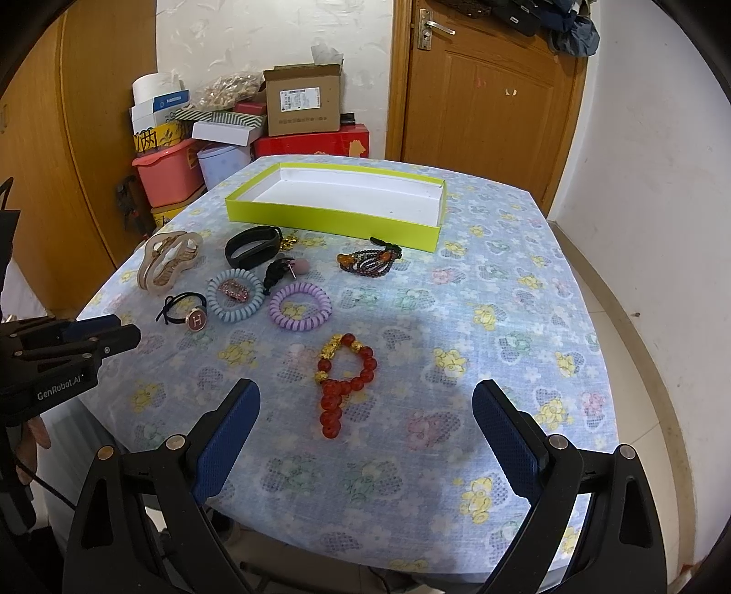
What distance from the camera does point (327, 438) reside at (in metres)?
0.162

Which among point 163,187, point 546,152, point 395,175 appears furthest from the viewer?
point 546,152

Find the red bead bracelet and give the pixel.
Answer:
[345, 381]

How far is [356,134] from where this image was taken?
82.6 cm

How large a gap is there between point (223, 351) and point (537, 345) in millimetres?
267

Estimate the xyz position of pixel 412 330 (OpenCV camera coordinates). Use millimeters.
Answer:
(39, 19, 226)

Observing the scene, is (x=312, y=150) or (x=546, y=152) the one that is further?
(x=546, y=152)

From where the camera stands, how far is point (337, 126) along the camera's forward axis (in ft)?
2.648

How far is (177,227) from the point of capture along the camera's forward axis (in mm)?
339

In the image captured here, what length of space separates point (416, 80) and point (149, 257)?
103.7cm

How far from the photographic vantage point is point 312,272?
27.2cm

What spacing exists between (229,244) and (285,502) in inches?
10.33

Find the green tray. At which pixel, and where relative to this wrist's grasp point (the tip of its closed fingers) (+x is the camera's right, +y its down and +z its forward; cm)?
(338, 214), offset (-3.0, -13.7, 16.9)

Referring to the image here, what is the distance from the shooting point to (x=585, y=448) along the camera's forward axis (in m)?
0.145

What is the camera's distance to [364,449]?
0.521 feet

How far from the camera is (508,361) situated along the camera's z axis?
0.205 metres

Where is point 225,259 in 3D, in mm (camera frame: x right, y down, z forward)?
(-156, -52, 285)

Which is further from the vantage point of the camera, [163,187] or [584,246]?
[584,246]

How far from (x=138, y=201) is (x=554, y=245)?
1.162 metres
